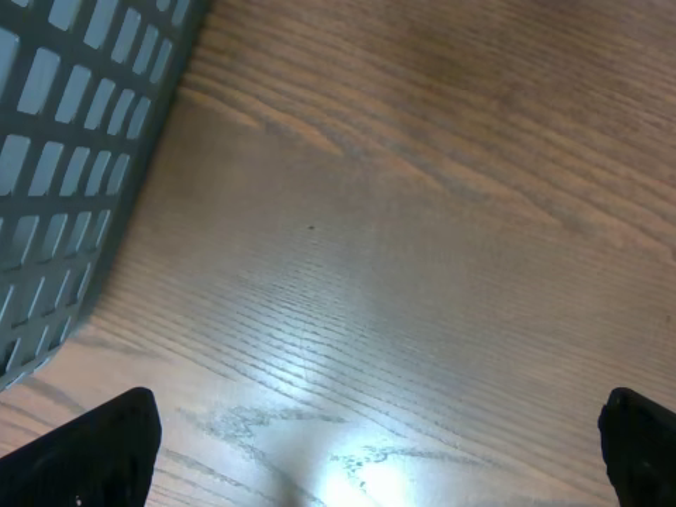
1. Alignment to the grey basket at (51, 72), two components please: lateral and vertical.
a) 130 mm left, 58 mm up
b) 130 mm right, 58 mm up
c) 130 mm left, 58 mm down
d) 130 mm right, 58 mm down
a
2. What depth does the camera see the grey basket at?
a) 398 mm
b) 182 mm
b
